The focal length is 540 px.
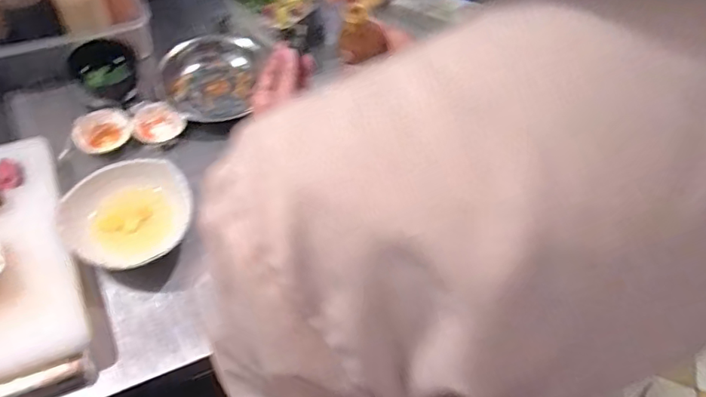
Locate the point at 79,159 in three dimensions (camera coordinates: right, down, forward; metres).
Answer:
(-0.383, -0.054, 0.715)

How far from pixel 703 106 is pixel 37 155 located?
67.8cm

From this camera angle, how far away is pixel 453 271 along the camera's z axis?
19.1cm

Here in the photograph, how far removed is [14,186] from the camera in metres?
0.605

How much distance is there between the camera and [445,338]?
0.678ft

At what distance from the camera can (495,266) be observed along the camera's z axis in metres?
0.189

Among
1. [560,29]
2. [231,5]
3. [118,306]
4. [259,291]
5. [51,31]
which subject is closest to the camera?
[560,29]

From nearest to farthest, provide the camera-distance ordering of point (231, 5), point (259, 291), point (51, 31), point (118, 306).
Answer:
point (259, 291) < point (118, 306) < point (51, 31) < point (231, 5)

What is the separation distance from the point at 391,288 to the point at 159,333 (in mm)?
471

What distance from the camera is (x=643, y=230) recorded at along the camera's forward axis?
19.8 centimetres

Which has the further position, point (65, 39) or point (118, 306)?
point (65, 39)

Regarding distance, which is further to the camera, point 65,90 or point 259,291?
point 65,90

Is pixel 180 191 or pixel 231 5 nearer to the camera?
pixel 180 191

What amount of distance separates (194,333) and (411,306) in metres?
0.456

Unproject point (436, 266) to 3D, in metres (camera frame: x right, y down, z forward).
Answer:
(0.028, 0.024, 0.191)

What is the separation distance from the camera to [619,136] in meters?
0.187

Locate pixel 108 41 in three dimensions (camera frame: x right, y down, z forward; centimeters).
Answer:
(-35.3, -22.7, 74.2)

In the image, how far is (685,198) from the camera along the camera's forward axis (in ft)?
0.652

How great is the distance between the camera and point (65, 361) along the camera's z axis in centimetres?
53.4

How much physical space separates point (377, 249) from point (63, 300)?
0.499m

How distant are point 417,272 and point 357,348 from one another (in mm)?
49

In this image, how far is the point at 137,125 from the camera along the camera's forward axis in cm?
72.0
